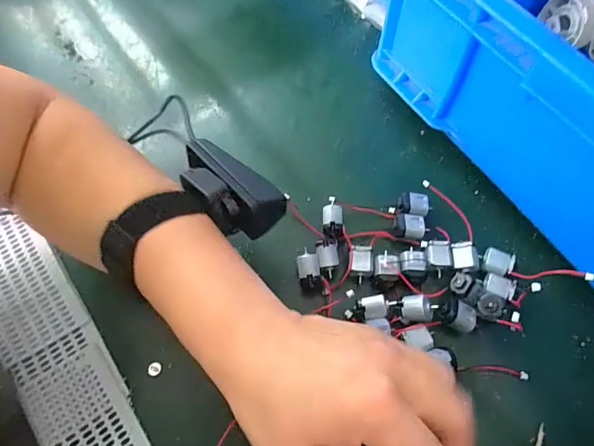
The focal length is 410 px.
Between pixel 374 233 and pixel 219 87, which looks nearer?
pixel 374 233

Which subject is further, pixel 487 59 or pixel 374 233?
pixel 374 233

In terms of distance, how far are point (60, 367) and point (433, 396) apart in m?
0.236

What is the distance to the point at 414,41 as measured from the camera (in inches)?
13.15

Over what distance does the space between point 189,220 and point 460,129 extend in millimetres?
232

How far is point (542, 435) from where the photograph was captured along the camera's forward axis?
0.259 m

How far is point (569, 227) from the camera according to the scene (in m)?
0.288

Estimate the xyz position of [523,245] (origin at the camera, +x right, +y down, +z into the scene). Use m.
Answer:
(0.181, 0.018, 0.317)

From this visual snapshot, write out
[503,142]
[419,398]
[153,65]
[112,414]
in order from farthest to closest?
[153,65]
[503,142]
[112,414]
[419,398]

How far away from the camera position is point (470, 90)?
0.304 meters

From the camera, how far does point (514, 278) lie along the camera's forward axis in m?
0.292

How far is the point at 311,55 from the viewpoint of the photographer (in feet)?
1.383

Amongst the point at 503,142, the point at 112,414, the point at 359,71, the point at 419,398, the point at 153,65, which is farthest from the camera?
the point at 153,65

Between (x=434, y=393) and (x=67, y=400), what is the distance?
22.7 cm

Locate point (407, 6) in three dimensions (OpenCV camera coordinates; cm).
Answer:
(8.6, -16.7, 31.4)

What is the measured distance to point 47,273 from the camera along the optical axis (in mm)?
310

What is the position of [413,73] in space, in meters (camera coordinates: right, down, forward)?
(0.103, -0.131, 0.356)

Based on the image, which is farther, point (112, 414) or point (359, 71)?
point (359, 71)

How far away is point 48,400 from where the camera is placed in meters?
0.271

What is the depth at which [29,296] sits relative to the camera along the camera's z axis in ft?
0.991

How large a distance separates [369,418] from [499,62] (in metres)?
0.234

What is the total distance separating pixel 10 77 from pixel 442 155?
1.025ft

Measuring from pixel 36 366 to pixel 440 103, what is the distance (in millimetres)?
349
